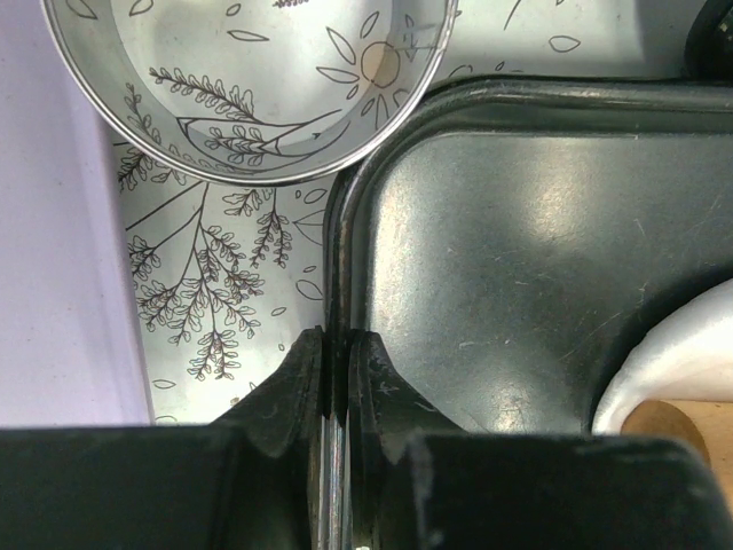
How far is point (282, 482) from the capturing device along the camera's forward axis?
45 mm

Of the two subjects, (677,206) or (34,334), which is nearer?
(34,334)

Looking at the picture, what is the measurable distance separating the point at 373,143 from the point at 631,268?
0.103 metres

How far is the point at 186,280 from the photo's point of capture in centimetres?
13.7

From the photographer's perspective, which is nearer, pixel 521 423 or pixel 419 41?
pixel 419 41

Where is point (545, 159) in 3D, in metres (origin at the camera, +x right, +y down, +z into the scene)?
(0.051, -0.033, 0.142)

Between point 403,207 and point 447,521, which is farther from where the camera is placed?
point 403,207

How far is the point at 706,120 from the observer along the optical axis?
0.144 m

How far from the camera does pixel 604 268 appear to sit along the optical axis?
0.162 m

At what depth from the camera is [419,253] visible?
0.147 meters

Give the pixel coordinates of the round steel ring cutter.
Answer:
[239, 162]

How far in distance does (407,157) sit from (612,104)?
5.5cm

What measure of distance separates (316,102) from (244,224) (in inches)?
1.47

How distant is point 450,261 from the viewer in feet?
0.493

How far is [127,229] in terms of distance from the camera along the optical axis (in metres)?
0.128

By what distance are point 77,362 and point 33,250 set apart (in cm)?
3.5

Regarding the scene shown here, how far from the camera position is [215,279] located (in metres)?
0.139

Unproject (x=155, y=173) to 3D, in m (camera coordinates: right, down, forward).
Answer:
(-0.054, -0.026, 0.124)
